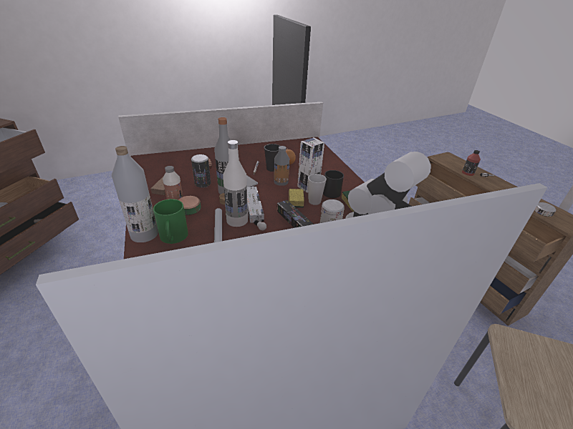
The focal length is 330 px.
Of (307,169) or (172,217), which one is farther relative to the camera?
(307,169)

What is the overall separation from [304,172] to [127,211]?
0.664 meters

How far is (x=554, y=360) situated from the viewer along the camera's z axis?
1271 mm

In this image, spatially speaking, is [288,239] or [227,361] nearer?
[288,239]

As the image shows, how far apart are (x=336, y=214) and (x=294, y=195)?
0.254 m

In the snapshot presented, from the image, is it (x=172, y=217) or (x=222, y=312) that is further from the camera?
(x=172, y=217)

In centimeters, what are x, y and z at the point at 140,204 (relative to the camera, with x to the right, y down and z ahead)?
(-44.1, -2.9, 99.9)

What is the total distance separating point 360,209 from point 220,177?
21.48 inches

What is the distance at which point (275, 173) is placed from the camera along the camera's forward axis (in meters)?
1.379

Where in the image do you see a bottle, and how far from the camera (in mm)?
[134, 196], 975 mm

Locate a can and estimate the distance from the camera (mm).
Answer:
(200, 171), 1310 mm

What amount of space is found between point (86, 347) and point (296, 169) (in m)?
1.122

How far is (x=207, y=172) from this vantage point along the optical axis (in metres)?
1.330

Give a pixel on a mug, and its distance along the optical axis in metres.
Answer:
[170, 222], 1.025 metres

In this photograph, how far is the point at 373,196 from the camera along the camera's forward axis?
40.58 inches

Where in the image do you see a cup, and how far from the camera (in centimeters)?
(271,155), 143.8 centimeters

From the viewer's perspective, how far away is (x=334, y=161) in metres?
1.607

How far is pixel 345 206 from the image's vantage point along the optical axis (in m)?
1.293

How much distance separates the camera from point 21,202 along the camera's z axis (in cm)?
195.2

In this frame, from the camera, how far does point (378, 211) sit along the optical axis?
1.039 meters

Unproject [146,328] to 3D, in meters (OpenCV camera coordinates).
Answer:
(-0.245, 0.200, 0.578)
